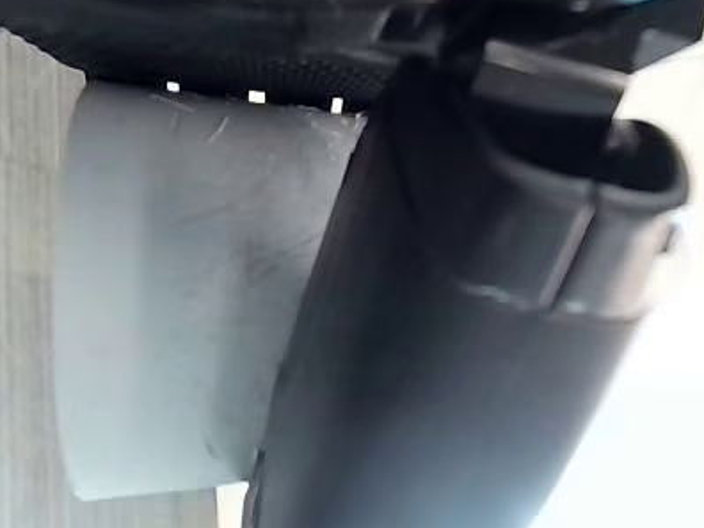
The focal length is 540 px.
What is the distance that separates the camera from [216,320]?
0.092 meters

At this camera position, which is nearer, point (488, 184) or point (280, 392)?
point (488, 184)

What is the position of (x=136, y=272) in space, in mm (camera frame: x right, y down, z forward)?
(-36, 2, 89)

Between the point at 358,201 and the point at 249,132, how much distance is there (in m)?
0.041

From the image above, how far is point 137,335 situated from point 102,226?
0.063 ft

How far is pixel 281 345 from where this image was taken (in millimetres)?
94

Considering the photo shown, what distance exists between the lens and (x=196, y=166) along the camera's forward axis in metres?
0.092

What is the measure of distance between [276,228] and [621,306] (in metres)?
0.055

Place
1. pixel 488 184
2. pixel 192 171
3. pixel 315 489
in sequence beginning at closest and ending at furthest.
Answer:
pixel 488 184
pixel 315 489
pixel 192 171

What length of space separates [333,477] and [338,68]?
56 mm

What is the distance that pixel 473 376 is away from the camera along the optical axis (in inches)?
2.38

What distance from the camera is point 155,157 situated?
91 mm

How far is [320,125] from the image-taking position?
0.101m

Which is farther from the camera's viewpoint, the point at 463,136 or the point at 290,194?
the point at 290,194

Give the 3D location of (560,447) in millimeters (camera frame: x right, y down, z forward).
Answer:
(24, 21, 66)

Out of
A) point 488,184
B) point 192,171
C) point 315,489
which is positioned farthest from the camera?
point 192,171

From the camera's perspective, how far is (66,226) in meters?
0.088

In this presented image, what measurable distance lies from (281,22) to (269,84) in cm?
4.3

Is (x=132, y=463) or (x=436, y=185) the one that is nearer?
(x=436, y=185)

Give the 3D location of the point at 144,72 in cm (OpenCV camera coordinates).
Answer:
(-3.4, -3.2, 8.5)

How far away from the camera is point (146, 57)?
0.073 m

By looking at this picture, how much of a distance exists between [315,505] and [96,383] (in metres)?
0.043

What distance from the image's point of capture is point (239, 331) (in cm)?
9.3
